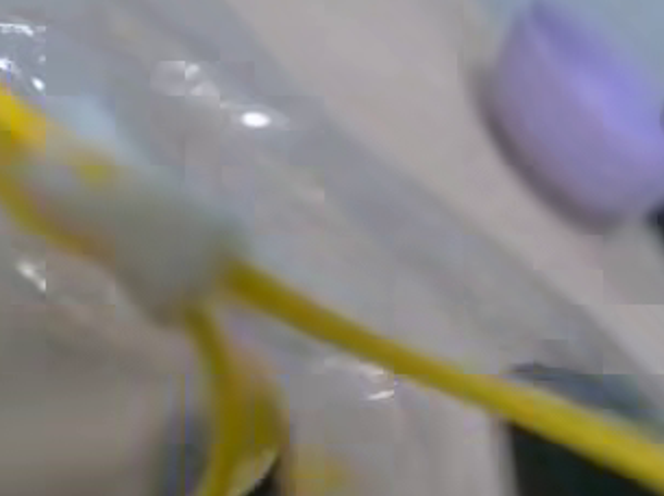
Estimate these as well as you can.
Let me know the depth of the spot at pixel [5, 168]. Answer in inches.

2.7in.

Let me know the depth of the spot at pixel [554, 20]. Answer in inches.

17.8in.

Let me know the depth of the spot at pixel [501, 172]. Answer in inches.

16.6in.

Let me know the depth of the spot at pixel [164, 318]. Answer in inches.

2.9in.

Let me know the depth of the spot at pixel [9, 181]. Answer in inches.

2.7in.

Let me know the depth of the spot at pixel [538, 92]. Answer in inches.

16.6in.

